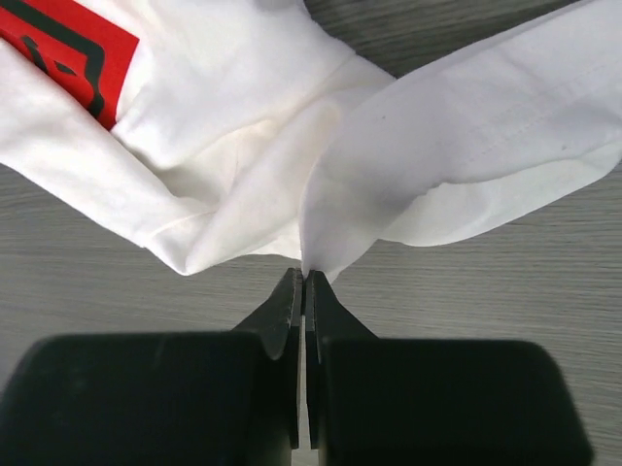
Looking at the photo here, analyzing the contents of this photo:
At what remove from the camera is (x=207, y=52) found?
139 mm

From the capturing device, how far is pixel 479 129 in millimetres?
128

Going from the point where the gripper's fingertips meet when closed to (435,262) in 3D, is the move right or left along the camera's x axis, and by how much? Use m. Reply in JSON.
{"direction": "right", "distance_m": 0.059}

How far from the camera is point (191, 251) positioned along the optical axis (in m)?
0.17

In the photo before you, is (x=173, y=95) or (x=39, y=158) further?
(x=39, y=158)

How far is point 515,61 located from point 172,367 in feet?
0.43

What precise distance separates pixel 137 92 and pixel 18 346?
366 millimetres

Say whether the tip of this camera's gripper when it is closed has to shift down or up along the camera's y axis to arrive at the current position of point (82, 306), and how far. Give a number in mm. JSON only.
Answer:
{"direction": "down", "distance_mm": 42}

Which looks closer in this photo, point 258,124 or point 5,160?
point 258,124

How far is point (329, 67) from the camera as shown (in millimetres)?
126

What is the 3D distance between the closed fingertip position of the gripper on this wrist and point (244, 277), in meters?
0.08

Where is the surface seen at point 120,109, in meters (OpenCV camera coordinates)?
(-0.091, -0.059, 0.179)

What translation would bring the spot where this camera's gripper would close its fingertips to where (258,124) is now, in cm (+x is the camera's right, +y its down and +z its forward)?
(-1.9, -6.1, 0.1)

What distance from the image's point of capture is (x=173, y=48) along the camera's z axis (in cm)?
15.0

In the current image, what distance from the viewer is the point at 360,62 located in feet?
0.42

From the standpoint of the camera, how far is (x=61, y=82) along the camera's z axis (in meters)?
0.19

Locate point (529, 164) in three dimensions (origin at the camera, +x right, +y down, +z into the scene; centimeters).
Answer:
(7.5, -2.4, 13.1)

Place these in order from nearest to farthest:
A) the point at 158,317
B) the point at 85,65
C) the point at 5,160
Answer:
the point at 85,65 < the point at 5,160 < the point at 158,317

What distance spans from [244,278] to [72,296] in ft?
0.57

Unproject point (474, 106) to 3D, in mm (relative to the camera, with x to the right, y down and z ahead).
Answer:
(54, -42, 126)

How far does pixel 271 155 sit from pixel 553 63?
0.319ft

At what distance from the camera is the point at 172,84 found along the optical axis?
6.26 inches

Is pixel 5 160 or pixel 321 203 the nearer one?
pixel 321 203

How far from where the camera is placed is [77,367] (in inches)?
1.29

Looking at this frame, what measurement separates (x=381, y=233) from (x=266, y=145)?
61 millimetres

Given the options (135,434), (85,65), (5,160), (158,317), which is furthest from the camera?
(158,317)

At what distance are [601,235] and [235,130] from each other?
148 mm
